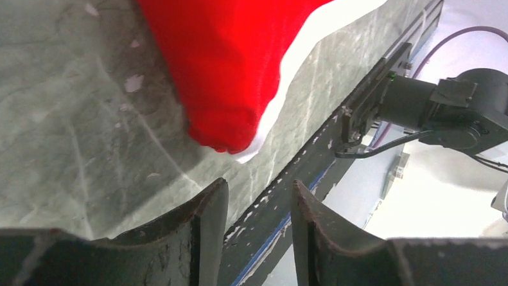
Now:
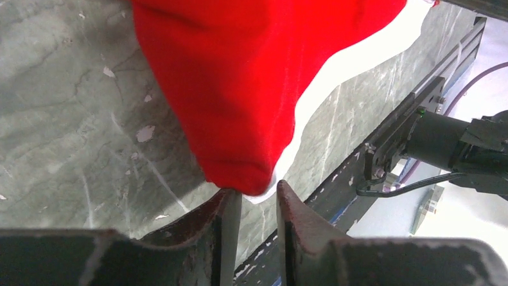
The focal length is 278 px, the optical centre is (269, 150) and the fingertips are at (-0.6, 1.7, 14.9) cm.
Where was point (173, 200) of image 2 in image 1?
[165, 157]
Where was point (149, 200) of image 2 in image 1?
[141, 157]
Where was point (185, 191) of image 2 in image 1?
[176, 148]
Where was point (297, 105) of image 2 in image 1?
[284, 58]
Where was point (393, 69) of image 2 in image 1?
[366, 31]
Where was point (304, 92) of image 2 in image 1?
[291, 45]
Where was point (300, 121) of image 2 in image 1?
[285, 78]
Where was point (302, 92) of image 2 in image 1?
[288, 44]
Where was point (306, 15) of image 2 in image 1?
out of view
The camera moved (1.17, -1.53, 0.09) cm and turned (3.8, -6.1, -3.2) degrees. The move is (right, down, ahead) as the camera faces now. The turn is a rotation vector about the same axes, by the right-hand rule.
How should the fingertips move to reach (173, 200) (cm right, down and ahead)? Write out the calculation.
Same point in image 1: (165, 157)
Lens distortion: small
Corrected for the turn = (165, 157) rotated by (-3.8, 6.1, 3.2) degrees = (197, 170)
Parallax in y = 170 − 200 = -30 px
Pixels from centre = 170 − 150 = 20 px
Depth = (focal length × move down − pixels from centre × move ahead) ÷ parallax = (278 × (-1.53) − 20 × 0.09) ÷ (-30) = (-425.34 − 1.8) ÷ (-30) = -427.14 ÷ (-30) = 14.2 cm
Right of the camera = (x − centre x) × depth ÷ focal length = (173 − 269) × 14.2 ÷ 278 = -4.9 cm
Down from the camera = (y − centre y) × depth ÷ focal length = (200 − 150) × 14.2 ÷ 278 = 2.6 cm
Offset = (right, down, depth) − fingertips = (-4.9, 2.6, 14.2) − (-0.6, 1.7, 14.9) = (-4.3, 0.9, -0.7) cm
If I closed now, would that point be between the fingertips? maybe
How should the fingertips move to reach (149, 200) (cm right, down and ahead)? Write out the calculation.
Same point in image 1: (141, 157)
Lens distortion: small
Corrected for the turn = (141, 157) rotated by (-3.8, 6.1, 3.2) degrees = (174, 169)
Parallax in y = 169 − 200 = -31 px
Pixels from centre = 169 − 150 = 19 px
Depth = (focal length × move down − pixels from centre × move ahead) ÷ parallax = (278 × (-1.53) − 19 × 0.09) ÷ (-31) = (-425.34 − 1.71) ÷ (-31) = -427.05 ÷ (-31) = 13.8 cm
Right of the camera = (x − centre x) × depth ÷ focal length = (149 − 269) × 13.8 ÷ 278 = -6.0 cm
Down from the camera = (y − centre y) × depth ÷ focal length = (200 − 150) × 13.8 ÷ 278 = 2.5 cm
Offset = (right, down, depth) − fingertips = (-6.0, 2.5, 13.8) − (-0.6, 1.7, 14.9) = (-5.4, 0.8, -1.1) cm
If I closed now, would that point be between the fingertips? no
